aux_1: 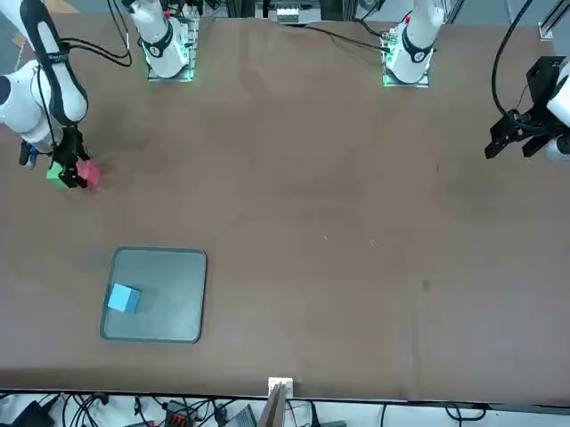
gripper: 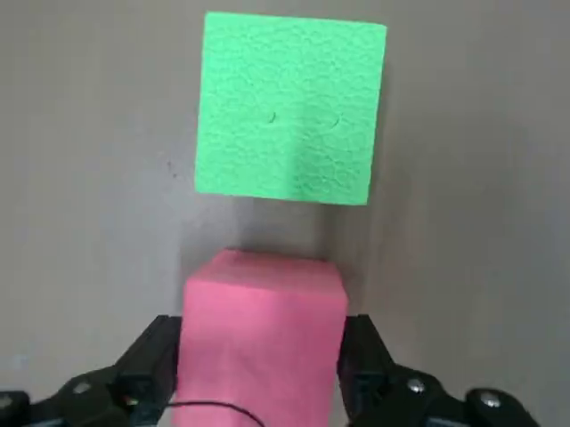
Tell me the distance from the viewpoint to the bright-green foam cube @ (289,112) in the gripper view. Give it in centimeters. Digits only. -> 11.4
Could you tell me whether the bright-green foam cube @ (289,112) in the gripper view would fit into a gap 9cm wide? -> yes
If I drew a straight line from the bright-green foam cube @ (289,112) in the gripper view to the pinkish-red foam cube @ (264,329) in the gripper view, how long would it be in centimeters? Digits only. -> 7.6
